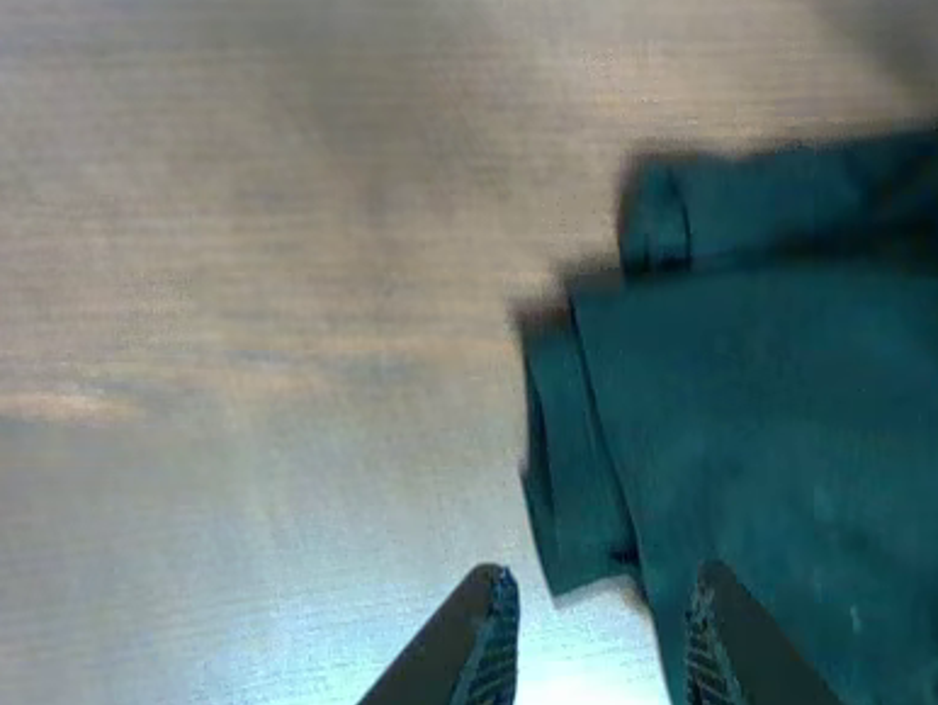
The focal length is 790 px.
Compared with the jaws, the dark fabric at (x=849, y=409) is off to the right.
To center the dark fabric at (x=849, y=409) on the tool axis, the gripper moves 11.0 centimeters to the right and 10.7 centimeters down.
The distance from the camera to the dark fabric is 33.1 centimeters.
